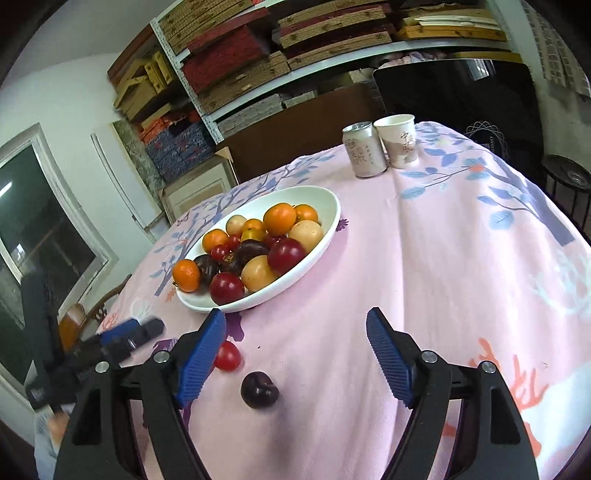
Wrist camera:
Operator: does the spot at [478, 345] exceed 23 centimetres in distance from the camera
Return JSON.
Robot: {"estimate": false}
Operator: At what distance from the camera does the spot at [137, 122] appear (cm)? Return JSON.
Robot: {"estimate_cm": 117.2}
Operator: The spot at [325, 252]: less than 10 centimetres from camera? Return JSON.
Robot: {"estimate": false}
